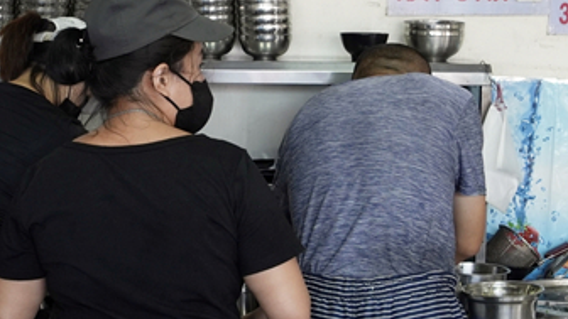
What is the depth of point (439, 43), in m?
3.713
